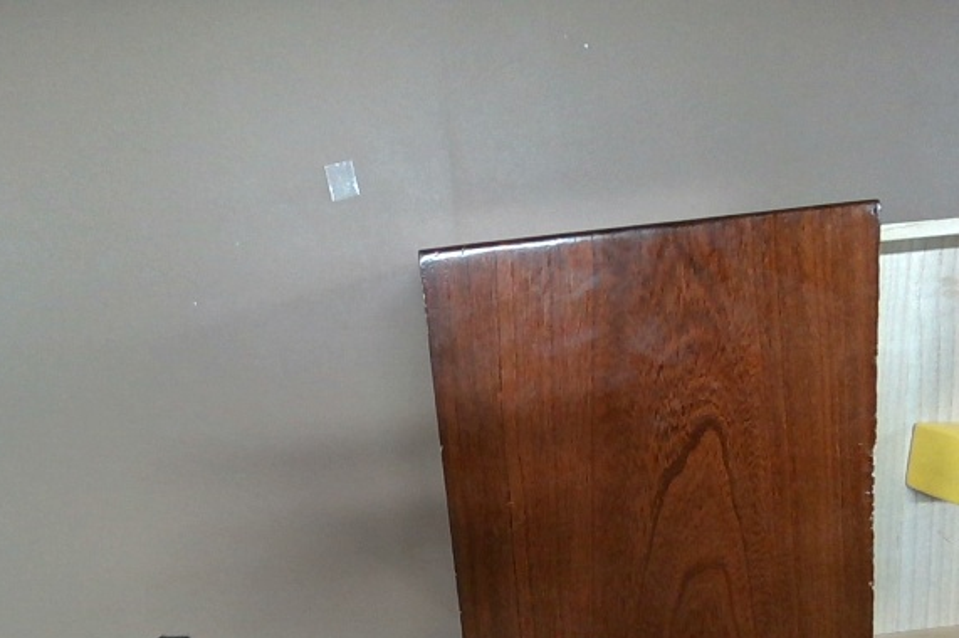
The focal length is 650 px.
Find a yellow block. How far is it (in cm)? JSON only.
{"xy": [934, 445], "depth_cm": 45.8}
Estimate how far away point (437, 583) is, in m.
0.61
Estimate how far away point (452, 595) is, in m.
0.61
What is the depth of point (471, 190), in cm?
54.9
